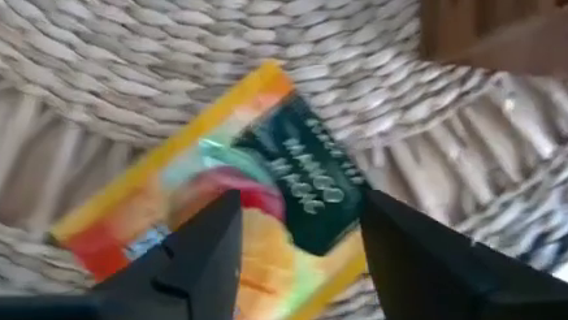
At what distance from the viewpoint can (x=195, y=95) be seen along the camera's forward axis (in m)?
0.11

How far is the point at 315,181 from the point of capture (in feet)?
0.38

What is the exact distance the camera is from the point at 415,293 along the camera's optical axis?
81 mm

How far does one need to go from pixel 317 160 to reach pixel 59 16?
0.08 metres

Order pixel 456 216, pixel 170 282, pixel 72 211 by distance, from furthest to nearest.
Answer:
1. pixel 456 216
2. pixel 72 211
3. pixel 170 282

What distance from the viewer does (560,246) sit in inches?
5.45

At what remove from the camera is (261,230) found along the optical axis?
11.2 centimetres

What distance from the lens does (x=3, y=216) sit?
101 mm

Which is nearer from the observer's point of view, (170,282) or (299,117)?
(170,282)

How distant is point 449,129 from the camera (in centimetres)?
12.9

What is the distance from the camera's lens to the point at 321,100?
120 millimetres

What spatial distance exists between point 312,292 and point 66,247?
0.206ft

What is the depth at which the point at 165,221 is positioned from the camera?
0.11 meters

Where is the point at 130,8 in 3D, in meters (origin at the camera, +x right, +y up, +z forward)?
(-0.041, 0.040, 0.109)

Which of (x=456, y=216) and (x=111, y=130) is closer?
(x=111, y=130)

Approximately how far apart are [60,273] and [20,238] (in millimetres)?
13

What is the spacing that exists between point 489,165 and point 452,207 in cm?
1.8

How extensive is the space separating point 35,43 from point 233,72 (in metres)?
0.05

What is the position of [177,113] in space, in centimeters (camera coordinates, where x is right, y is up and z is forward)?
(-2.8, 1.2, 11.0)

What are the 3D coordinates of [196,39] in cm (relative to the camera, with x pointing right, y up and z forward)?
(-2.4, 3.2, 11.3)

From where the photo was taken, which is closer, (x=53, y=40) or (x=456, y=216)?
(x=53, y=40)

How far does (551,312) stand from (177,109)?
0.09 meters

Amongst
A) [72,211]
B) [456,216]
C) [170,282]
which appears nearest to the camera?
[170,282]
